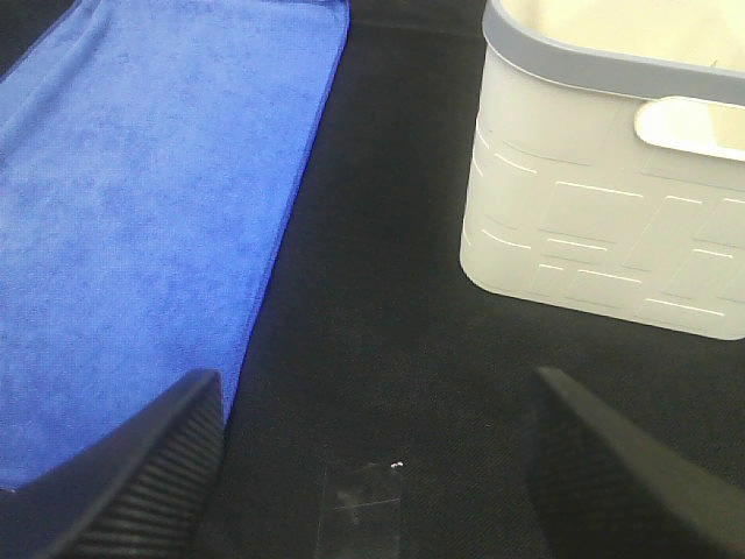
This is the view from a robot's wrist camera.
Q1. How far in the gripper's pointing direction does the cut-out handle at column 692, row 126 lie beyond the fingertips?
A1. Moving straight along its axis, the tool tip reaches the level of the cut-out handle at column 692, row 126 after 17.3 cm.

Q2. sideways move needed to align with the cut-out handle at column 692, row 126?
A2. Taken left-right from the claw, the cut-out handle at column 692, row 126 is located 15.2 cm right.

